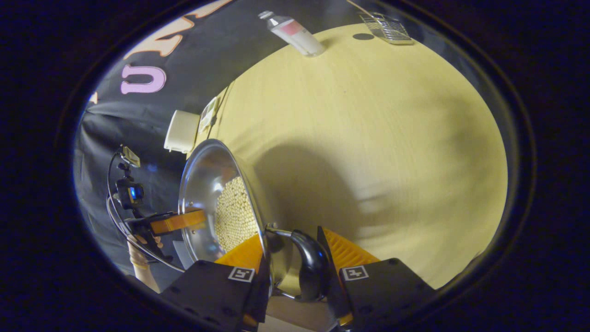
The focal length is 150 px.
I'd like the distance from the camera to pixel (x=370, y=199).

0.128 m.

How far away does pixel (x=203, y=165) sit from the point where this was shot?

0.218 m.

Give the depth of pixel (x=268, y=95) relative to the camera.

0.244 m.

